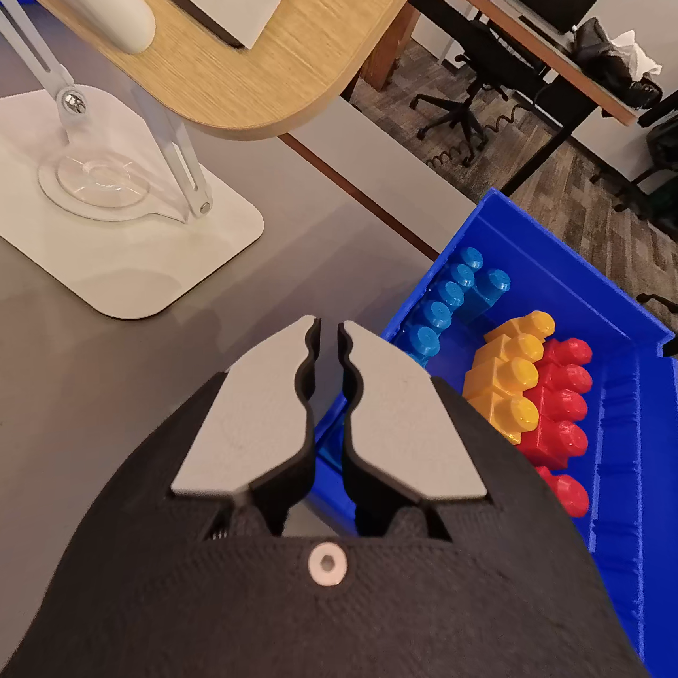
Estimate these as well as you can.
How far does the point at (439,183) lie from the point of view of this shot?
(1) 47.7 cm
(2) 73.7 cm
1
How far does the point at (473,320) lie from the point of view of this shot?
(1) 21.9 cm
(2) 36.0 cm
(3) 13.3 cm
2
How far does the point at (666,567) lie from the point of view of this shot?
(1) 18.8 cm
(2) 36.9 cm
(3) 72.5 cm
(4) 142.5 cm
1
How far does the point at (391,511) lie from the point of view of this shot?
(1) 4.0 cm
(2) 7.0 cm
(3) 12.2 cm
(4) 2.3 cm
2
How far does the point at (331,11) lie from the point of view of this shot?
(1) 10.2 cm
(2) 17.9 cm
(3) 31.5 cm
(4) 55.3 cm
1
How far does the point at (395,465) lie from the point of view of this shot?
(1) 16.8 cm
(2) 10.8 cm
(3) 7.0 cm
3
